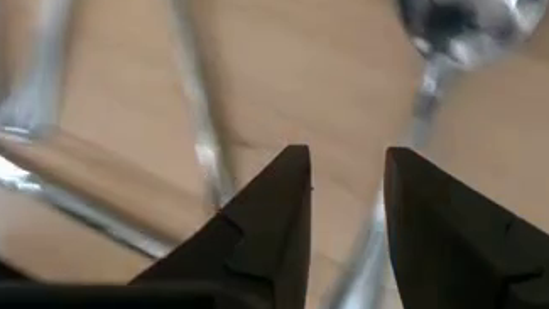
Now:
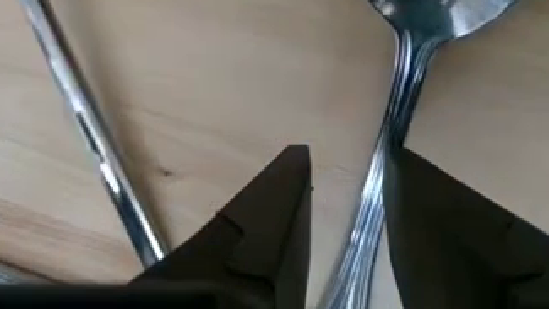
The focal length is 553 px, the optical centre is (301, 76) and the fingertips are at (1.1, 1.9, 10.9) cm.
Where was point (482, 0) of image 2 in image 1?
[483, 42]
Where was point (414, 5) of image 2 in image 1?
[437, 42]
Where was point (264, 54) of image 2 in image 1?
[334, 66]
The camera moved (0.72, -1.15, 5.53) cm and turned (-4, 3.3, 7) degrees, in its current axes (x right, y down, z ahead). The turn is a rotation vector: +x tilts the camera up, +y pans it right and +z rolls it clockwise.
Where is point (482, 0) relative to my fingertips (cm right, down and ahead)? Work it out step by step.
Match in image 1: (483, 42)
Lens distortion: small
Corrected for the turn = (483, 42) rotated by (4, -3.3, -7) degrees = (442, -16)
Parallax in x = 442 − 482 = -40 px
Pixels from centre = 442 − 301 = 141 px
Depth = (focal length × move right − pixels from centre × move ahead) ÷ parallax = (553 × 0.72 − 141 × 5.53) ÷ (-40) = (398.16 − 779.73) ÷ (-40) = -381.57 ÷ (-40) = 9.5 cm
Right of the camera = (x − centre x) × depth ÷ focal length = (482 − 301) × 9.5 ÷ 553 = 3.1 cm
Down from the camera = (y − centre y) × depth ÷ focal length = (0 − 76) × 9.5 ÷ 553 = -1.3 cm
Offset = (right, down, depth) − fingertips = (3.1, -1.3, 9.5) − (1.1, 1.9, 10.9) = (2.0, -3.2, -1.4) cm
Between the fingers? no
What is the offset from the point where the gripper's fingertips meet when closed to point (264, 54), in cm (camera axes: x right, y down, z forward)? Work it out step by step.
Match in image 1: (334, 66)
Lens distortion: small
Corrected for the turn = (334, 66) rotated by (4, -3.3, -7) degrees = (298, 25)
Parallax in x = 298 − 264 = 34 px
Pixels from centre = 298 − 301 = -3 px
Depth = (focal length × move right − pixels from centre × move ahead) ÷ parallax = (553 × 0.72 − (-3) × 5.53) ÷ 34 = (398.16 − (-16.59)) ÷ 34 = 414.75 ÷ 34 = 12.2 cm
Right of the camera = (x − centre x) × depth ÷ focal length = (264 − 301) × 12.2 ÷ 553 = -0.8 cm
Down from the camera = (y − centre y) × depth ÷ focal length = (54 − 76) × 12.2 ÷ 553 = -0.5 cm
Offset = (right, down, depth) − fingertips = (-0.8, -0.5, 12.2) − (1.1, 1.9, 10.9) = (-1.9, -2.4, 1.3) cm
Between the fingers? no
